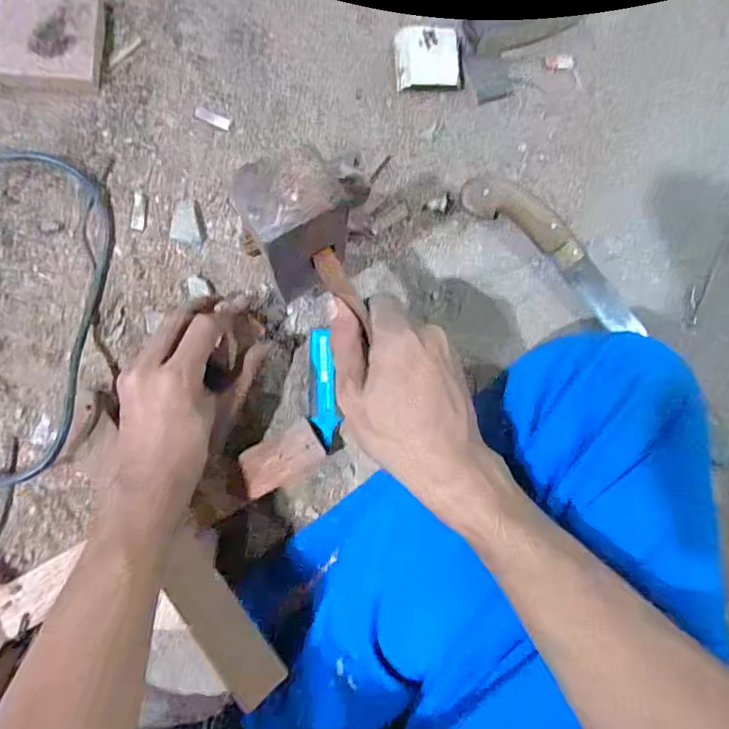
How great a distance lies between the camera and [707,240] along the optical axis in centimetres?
47.9

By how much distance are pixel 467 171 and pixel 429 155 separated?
38 mm

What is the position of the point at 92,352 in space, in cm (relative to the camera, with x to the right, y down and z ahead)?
(-22.2, -1.0, 40.7)

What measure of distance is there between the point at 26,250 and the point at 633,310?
52.9cm

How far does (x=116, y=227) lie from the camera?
16.37 inches

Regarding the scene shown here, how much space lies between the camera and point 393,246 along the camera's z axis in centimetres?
43.8

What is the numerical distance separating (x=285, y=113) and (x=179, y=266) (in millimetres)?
166

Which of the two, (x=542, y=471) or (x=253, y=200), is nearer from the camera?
(x=253, y=200)

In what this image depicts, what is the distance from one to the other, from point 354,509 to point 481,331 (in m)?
0.189

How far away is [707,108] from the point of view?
0.492 metres

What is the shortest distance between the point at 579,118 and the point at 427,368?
349mm

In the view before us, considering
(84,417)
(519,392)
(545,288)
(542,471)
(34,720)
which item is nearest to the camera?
(34,720)

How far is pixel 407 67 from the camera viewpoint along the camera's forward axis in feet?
1.463

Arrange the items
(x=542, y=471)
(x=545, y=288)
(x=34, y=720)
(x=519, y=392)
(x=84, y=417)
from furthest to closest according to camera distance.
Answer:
(x=545, y=288) > (x=84, y=417) > (x=519, y=392) > (x=542, y=471) > (x=34, y=720)

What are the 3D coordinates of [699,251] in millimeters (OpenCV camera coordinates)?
(321, -108, 477)

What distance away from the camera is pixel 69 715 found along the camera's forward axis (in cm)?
24.3

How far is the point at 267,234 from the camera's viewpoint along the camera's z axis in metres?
0.259

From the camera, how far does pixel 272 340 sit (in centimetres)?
42.1

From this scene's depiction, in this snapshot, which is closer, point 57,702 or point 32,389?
point 57,702

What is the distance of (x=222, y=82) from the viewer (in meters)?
0.437

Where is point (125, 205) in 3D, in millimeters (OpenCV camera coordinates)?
(-201, -133, 418)

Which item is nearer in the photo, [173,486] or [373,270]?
[173,486]

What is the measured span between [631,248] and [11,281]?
0.546 m
